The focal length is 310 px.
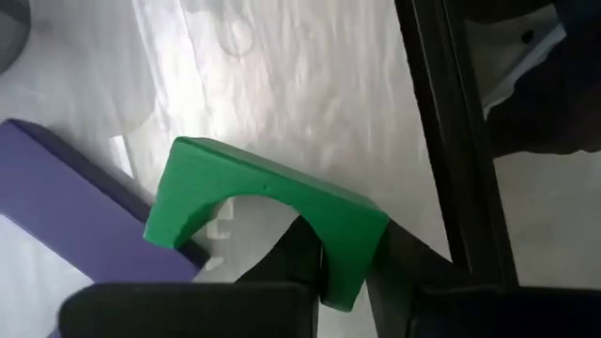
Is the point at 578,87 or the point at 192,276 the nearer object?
the point at 192,276

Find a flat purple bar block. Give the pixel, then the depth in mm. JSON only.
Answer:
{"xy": [81, 211], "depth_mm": 100}

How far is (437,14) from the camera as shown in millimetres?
122

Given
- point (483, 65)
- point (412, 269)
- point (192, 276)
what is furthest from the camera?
point (483, 65)

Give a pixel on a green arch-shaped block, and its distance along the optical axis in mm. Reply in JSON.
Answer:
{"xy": [268, 184], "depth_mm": 77}

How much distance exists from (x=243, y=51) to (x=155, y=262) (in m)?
0.082

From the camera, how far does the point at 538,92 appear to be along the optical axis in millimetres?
128

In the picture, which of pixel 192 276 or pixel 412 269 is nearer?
pixel 412 269

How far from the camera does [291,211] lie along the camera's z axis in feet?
0.382

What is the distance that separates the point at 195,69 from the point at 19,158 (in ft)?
0.211

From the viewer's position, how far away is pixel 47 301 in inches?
4.25

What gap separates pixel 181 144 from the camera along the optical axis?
0.250 feet

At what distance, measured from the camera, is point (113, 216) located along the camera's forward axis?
0.331ft

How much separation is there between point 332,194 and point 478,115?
8.5cm

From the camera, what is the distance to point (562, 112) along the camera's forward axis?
0.129 m

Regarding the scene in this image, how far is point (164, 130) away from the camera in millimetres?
112

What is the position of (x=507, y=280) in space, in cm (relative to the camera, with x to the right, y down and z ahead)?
(8.5, 4.5, 12.4)

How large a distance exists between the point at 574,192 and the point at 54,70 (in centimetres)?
21.2

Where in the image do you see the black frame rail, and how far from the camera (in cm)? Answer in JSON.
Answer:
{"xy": [441, 141], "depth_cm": 12.3}

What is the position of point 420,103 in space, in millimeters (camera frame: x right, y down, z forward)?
(47, -28, 122)
